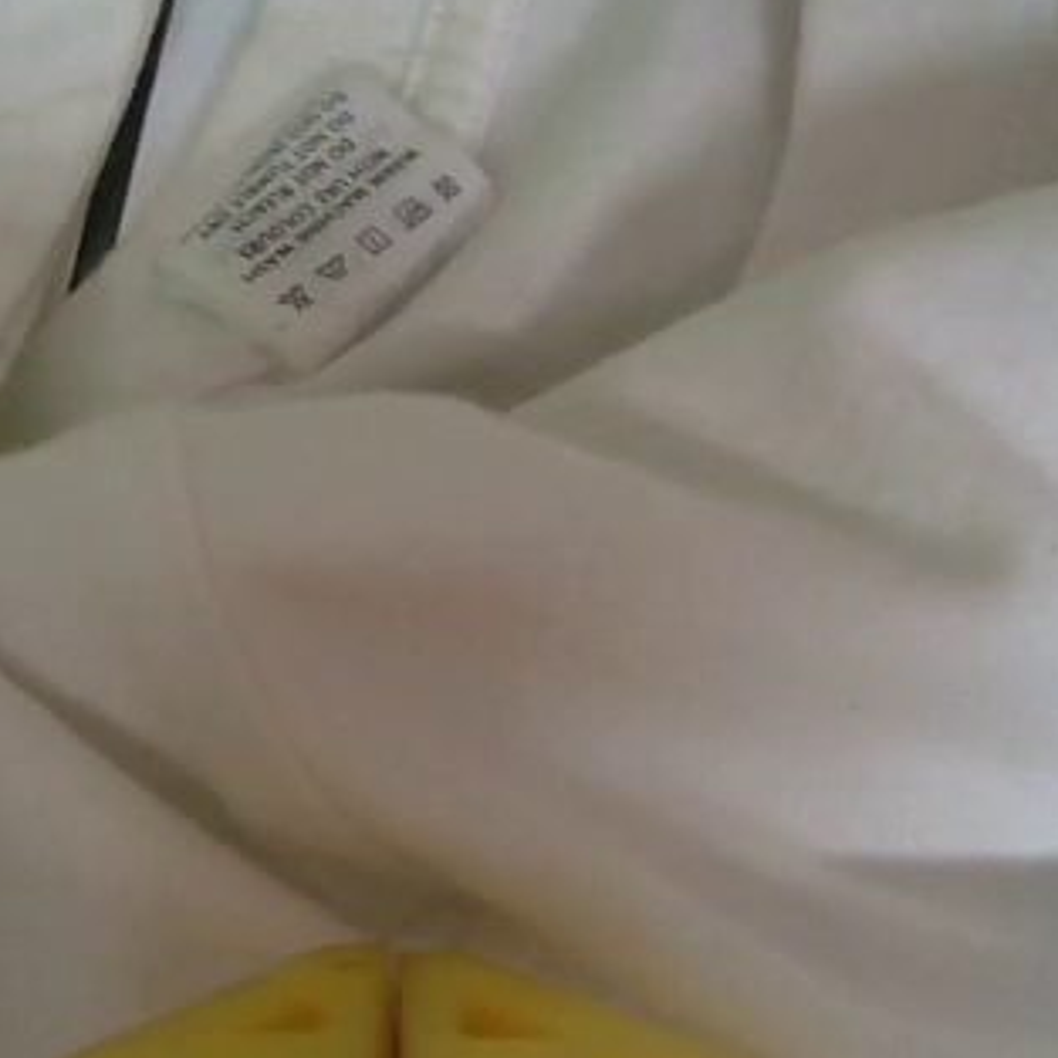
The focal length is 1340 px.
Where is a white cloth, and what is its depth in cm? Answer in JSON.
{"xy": [843, 613], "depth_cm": 10.6}
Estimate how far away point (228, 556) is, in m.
0.114
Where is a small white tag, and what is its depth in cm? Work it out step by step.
Location: (363, 197)
Opposite edges: (238, 327), (426, 128)
Size in pixels = √((426 - 238)² + (327 - 128)²) = 274 px
Actual size ≈ 2.8 cm
Distance from the camera = focal length · actual size / size in pixels = 1340 · 2.8 / 274 = 13.7 cm
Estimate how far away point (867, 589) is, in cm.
10.6
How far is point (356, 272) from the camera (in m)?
0.134
